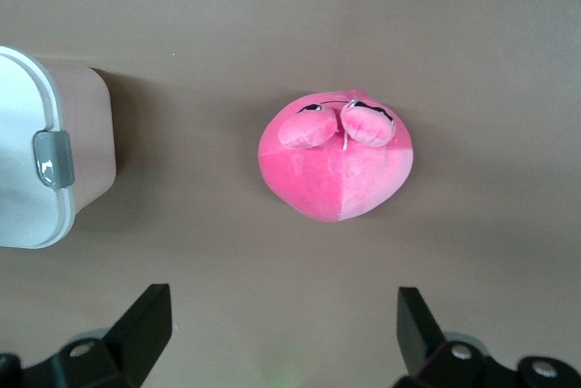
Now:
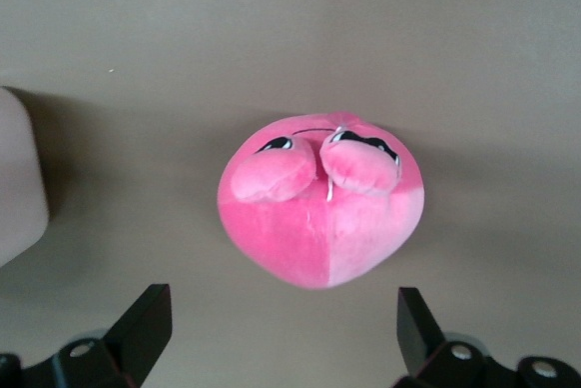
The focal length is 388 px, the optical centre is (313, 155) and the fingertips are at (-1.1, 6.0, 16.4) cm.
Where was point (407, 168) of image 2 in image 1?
[400, 131]
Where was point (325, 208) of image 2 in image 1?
[341, 155]
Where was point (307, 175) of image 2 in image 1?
[332, 128]
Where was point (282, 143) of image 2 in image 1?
[314, 107]
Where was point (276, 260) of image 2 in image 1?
[302, 196]
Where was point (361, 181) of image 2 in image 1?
[368, 132]
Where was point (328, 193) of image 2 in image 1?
[344, 145]
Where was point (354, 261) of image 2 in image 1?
[360, 197]
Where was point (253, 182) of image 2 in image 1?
[295, 131]
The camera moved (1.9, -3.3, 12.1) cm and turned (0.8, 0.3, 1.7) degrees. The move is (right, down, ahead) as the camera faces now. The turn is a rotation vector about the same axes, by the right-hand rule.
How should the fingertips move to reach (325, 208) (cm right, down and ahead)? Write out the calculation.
In image 1: (341, 155)
Lens distortion: small
Without the rotation = (341, 155) rotated by (-0.8, -0.3, -1.7) degrees = (339, 160)
Disparity in y = 160 - 208 = -48 px
Pixels from centre = 160 - 155 = 5 px
Depth = (focal length * move down - pixels from centre * move ahead) / disparity = (388 * (-3.3) - 5 * 12.1) / (-48) = (-1280.4 - 60.5) / (-48) = -1340.9 / (-48) = 27.9 cm
Right of the camera = (x - centre x) * depth / focal length = (325 - 313) * 27.9 / 388 = 0.9 cm
Down from the camera = (y - centre y) * depth / focal length = (208 - 155) * 27.9 / 388 = 3.8 cm
Offset = (right, down, depth) - fingertips = (0.9, 3.8, 27.9) - (-1.1, 6.0, 16.4) = (2.0, -2.2, 11.5) cm
Between the fingers? no
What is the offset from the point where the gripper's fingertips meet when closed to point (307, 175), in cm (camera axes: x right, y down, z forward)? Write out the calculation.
In image 1: (332, 128)
Lens distortion: small
Without the rotation = (332, 128) rotated by (-0.8, -0.3, -1.7) degrees = (329, 133)
Disparity in y = 133 - 175 = -42 px
Pixels from centre = 133 - 155 = -22 px
Depth = (focal length * move down - pixels from centre * move ahead) / disparity = (388 * (-3.3) - (-22) * 12.1) / (-42) = (-1280.4 - (-266.2)) / (-42) = -1014.2 / (-42) = 24.1 cm
Right of the camera = (x - centre x) * depth / focal length = (307 - 313) * 24.1 / 388 = -0.4 cm
Down from the camera = (y - centre y) * depth / focal length = (175 - 155) * 24.1 / 388 = 1.2 cm
Offset = (right, down, depth) - fingertips = (-0.4, 1.2, 24.1) - (-1.1, 6.0, 16.4) = (0.7, -4.8, 7.7) cm
Between the fingers? no
